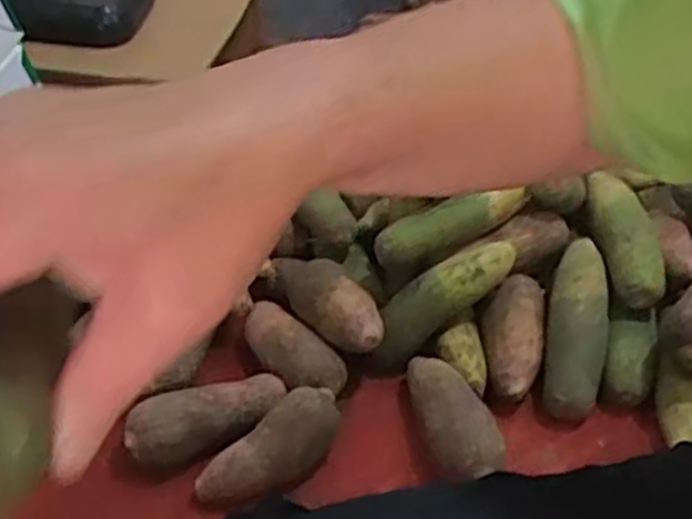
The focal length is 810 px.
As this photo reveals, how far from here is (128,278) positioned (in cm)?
20.0

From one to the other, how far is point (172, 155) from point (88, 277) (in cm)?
3.7

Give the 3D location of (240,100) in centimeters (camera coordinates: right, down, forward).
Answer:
(-3.0, -4.4, 22.4)

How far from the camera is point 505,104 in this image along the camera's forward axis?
0.298 meters

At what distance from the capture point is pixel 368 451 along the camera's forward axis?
85.5 centimetres

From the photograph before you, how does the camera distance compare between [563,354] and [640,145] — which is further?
[563,354]

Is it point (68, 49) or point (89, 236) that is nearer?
point (89, 236)

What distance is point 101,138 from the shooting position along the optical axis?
20.0 centimetres

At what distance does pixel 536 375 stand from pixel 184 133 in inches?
28.09

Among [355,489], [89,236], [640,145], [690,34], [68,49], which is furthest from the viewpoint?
[68,49]

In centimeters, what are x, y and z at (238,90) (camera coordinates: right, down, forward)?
(-3.0, -4.8, 22.8)

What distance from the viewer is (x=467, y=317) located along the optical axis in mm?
900

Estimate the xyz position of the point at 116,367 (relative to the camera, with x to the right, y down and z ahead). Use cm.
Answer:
(-6.0, 2.8, 21.0)

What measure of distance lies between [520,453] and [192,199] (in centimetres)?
71.9

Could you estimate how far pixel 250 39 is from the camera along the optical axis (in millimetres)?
1315

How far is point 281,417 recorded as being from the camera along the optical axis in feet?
2.558

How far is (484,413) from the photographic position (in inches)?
31.56

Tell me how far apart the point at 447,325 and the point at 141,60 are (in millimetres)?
672

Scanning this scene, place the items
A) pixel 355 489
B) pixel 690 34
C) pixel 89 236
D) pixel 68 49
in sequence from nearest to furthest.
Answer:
pixel 89 236
pixel 690 34
pixel 355 489
pixel 68 49

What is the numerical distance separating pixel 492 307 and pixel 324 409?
0.224 metres

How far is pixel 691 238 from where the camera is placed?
97.9cm

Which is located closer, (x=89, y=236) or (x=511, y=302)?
(x=89, y=236)

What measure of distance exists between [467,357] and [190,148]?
70.0 centimetres
